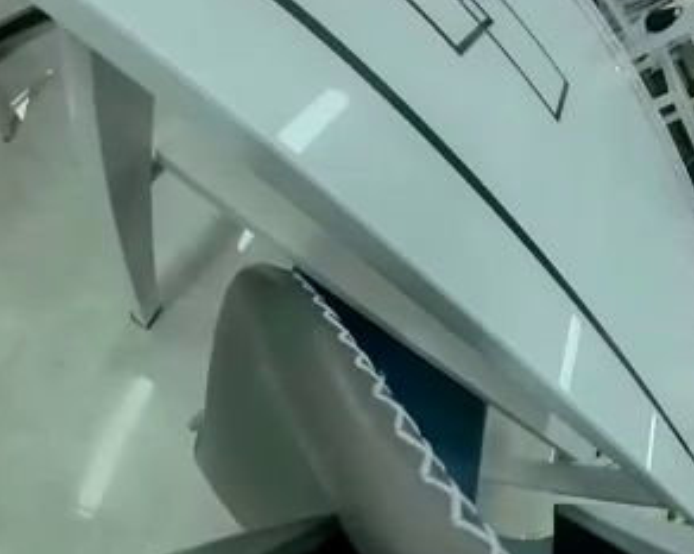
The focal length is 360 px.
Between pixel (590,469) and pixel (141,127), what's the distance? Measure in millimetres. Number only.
654
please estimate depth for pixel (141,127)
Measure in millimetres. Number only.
248
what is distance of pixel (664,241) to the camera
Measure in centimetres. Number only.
27.1
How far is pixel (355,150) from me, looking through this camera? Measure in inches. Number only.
4.5
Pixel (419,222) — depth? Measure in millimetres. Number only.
118
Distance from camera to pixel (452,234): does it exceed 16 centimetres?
No
